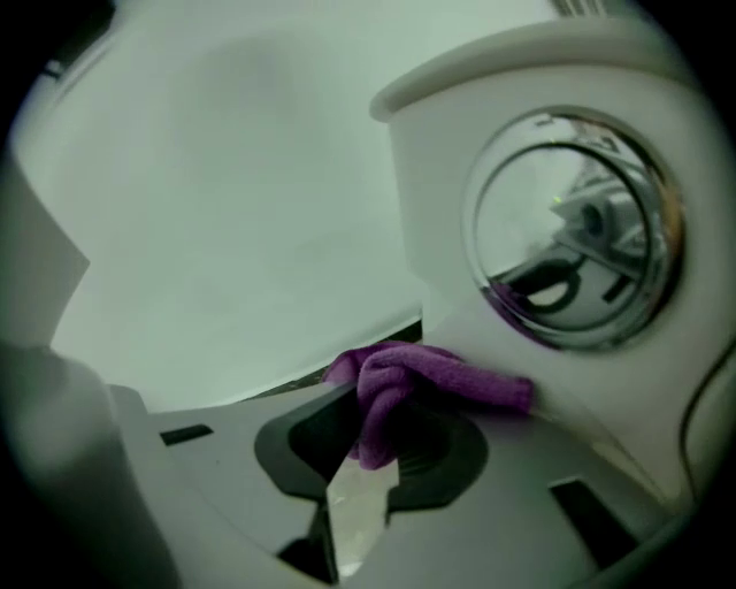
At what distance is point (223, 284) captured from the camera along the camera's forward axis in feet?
0.804

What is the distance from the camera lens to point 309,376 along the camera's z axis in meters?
0.424

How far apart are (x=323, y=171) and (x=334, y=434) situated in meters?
0.318

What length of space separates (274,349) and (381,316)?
0.869 ft

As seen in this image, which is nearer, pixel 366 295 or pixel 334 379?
pixel 334 379

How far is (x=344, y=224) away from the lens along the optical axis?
29.6cm

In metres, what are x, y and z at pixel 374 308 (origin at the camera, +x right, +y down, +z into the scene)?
(0.006, 0.033, 0.417)

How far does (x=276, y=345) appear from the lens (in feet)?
1.139

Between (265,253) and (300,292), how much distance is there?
0.319 ft

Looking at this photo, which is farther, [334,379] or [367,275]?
[367,275]

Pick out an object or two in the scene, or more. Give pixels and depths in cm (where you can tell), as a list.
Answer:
- round chrome flush button (575,243)
- purple cloth (451,374): 7.4 cm

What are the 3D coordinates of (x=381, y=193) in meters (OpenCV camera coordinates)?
(0.017, -0.189, 0.296)

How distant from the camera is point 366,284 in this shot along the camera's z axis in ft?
1.232

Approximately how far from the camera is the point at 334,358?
437mm

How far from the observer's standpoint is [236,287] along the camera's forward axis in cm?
25.8

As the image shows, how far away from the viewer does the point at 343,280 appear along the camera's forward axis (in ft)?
1.137

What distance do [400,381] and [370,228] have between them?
293mm

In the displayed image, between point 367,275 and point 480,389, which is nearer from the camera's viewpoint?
point 480,389
